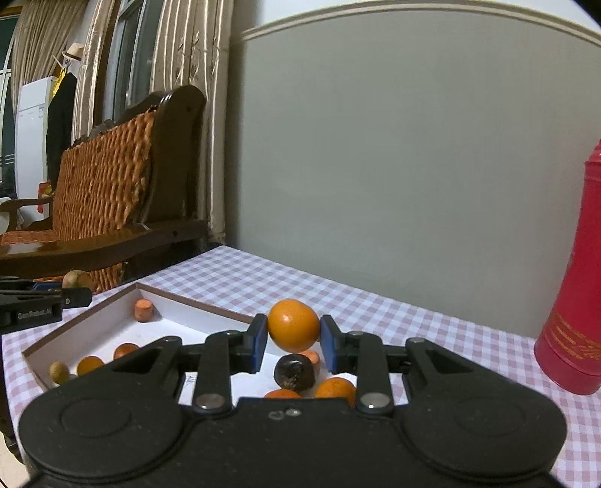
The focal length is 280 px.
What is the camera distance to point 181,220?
2.036ft

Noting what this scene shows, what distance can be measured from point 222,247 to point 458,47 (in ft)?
2.169

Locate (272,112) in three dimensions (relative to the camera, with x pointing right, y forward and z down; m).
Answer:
(-0.049, 0.567, -0.313)

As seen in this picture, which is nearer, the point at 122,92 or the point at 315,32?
the point at 315,32

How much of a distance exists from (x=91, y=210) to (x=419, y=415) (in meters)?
1.036

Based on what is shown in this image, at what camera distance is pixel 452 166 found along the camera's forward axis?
38.7 centimetres

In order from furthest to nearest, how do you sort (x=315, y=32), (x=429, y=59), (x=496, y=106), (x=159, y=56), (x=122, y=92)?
(x=122, y=92) → (x=159, y=56) → (x=315, y=32) → (x=429, y=59) → (x=496, y=106)

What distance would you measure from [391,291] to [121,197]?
0.670 meters

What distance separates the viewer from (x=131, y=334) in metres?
0.319

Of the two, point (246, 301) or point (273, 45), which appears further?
point (273, 45)

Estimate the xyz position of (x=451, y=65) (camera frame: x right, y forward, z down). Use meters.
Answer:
(0.263, 0.331, -0.314)

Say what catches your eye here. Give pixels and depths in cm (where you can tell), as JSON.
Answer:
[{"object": "red thermos", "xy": [574, 299]}, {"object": "pale yellowish fruit", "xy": [58, 370]}, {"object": "shallow white box", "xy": [177, 297], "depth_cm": 34.4}, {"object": "checked tablecloth", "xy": [431, 331], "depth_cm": 36.8}]

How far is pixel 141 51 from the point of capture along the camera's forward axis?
1051 mm

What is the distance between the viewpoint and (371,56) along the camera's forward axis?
40.8 centimetres

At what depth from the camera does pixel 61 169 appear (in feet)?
4.223

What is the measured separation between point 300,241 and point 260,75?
40.6cm

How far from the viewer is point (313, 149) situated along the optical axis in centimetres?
53.2

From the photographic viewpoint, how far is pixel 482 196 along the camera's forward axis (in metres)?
0.368
